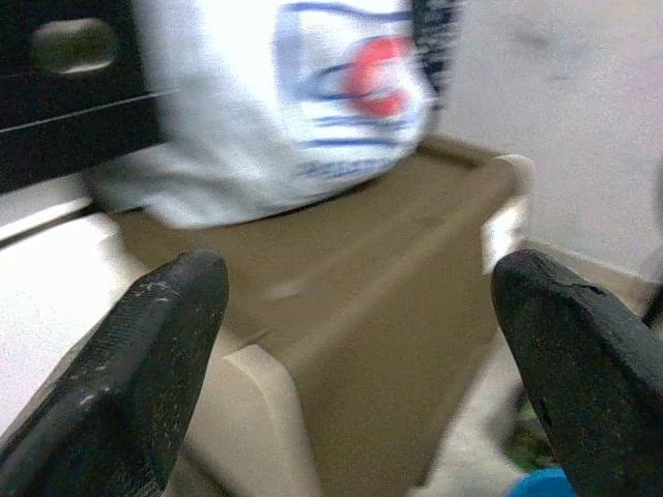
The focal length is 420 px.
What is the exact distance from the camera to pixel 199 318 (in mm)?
82

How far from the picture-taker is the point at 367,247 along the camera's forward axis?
30.5 centimetres

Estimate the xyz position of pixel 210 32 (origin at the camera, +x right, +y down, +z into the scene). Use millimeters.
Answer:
(-78, -138, 266)

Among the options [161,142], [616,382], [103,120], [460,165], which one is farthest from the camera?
[460,165]

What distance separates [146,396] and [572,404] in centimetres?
6.9

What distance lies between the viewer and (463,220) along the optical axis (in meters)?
0.35

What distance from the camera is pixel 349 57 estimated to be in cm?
31.3

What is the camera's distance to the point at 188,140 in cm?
28.1

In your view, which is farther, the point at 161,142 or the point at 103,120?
the point at 161,142

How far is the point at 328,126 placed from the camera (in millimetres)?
329

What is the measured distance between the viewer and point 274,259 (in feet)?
0.95

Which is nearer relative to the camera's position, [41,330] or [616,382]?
[616,382]

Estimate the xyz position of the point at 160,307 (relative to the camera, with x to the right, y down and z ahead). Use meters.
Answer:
(-0.028, 0.009, 0.067)

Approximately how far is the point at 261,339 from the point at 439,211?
0.20 meters

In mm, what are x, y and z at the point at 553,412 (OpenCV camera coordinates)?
(40, 30, 77)

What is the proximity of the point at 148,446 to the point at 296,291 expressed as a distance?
0.651 feet

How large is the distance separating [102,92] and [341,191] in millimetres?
206

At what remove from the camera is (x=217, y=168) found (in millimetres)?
291

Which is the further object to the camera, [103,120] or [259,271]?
[259,271]

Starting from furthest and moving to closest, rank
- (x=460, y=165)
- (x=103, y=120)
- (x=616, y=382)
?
1. (x=460, y=165)
2. (x=103, y=120)
3. (x=616, y=382)

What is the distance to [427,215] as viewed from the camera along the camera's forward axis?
34.3 centimetres

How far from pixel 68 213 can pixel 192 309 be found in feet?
0.76

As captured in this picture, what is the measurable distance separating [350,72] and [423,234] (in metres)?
0.13
